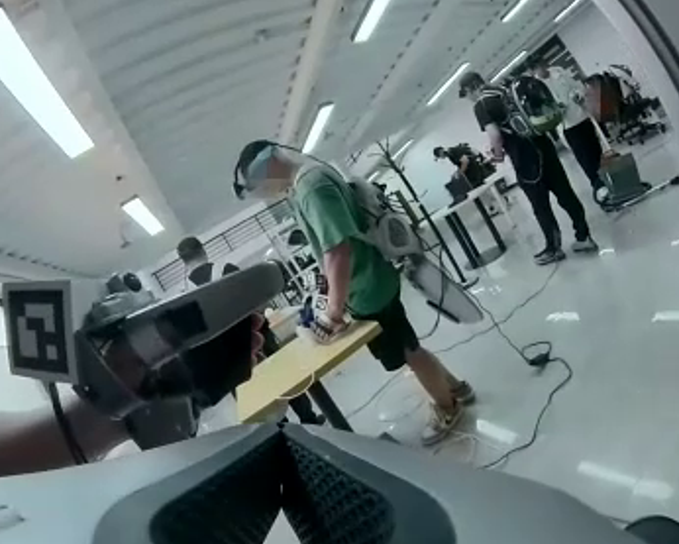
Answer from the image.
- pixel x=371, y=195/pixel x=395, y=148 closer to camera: pixel x=371, y=195
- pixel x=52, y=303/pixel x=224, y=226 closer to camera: pixel x=52, y=303
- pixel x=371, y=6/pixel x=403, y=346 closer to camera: pixel x=403, y=346
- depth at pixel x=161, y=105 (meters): 1.94
